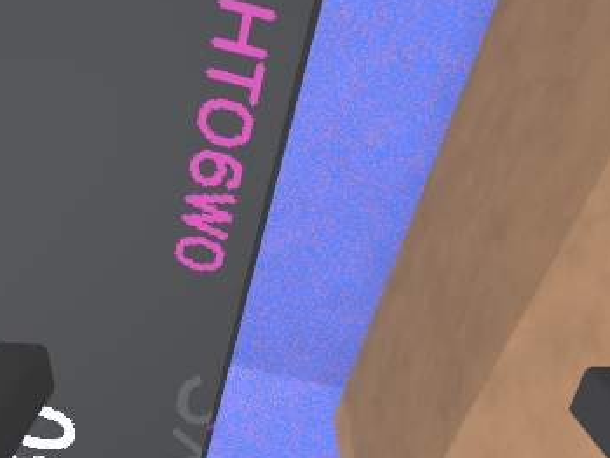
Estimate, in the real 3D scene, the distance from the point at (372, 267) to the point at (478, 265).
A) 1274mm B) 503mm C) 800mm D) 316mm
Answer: D
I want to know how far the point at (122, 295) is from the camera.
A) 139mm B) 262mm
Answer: A
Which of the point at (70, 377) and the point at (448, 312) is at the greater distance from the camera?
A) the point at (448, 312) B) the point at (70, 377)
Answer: A
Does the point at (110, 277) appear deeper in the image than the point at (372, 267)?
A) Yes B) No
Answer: B
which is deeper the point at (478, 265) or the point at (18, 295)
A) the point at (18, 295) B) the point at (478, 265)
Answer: B
